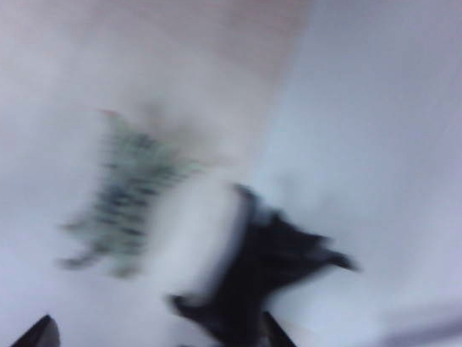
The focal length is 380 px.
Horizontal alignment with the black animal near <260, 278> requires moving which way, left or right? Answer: Right
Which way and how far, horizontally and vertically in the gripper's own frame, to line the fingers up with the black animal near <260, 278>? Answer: Right by 1.2 inches, down by 0.8 inches
